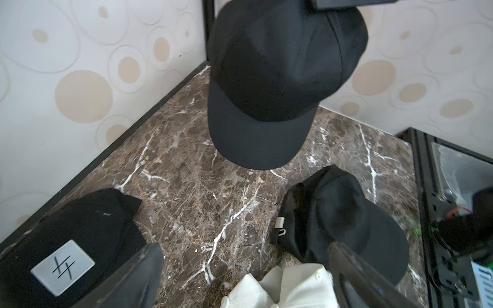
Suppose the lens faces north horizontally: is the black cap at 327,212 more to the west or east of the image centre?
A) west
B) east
B) east
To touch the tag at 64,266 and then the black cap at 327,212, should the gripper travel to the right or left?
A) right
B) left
A) right
